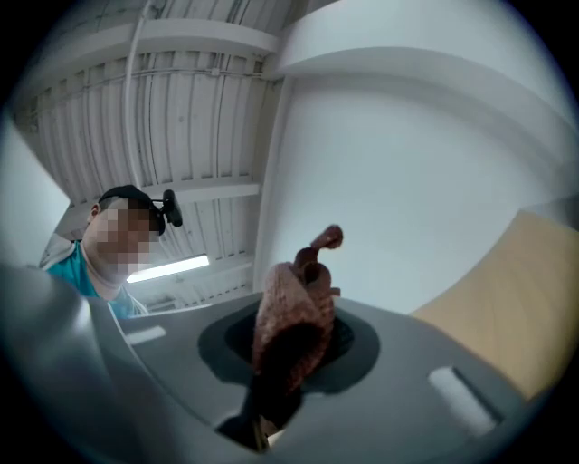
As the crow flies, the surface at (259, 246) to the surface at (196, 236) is 102 cm.
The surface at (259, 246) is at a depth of 222 cm.
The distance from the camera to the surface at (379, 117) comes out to 56 cm.
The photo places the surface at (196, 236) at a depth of 189 cm.
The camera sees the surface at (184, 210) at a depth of 154 cm.
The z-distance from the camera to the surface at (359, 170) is 75 cm.
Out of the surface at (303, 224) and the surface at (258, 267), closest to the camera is the surface at (303, 224).
